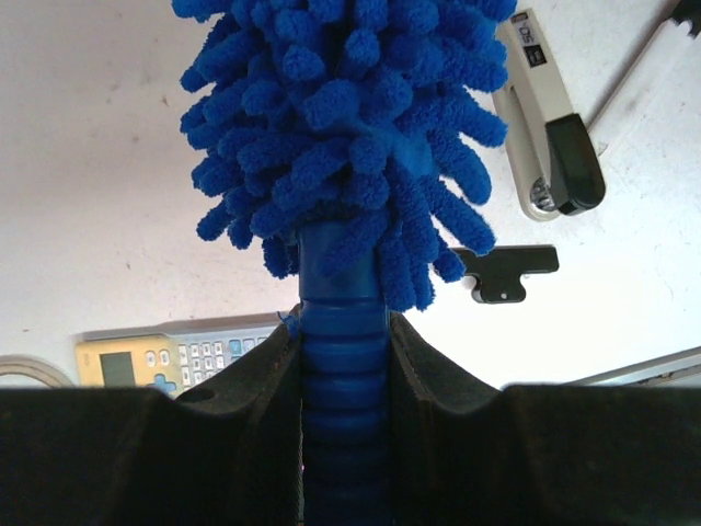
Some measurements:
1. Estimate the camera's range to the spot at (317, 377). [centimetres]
Somewhere near 11.0 centimetres.
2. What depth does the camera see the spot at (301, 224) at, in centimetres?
It's 11.0 centimetres away.
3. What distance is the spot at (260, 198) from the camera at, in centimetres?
It's 11.0 centimetres away.
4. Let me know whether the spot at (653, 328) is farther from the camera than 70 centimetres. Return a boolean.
False
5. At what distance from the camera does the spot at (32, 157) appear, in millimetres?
Roughly 306 millimetres.
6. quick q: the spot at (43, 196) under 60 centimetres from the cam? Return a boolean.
True
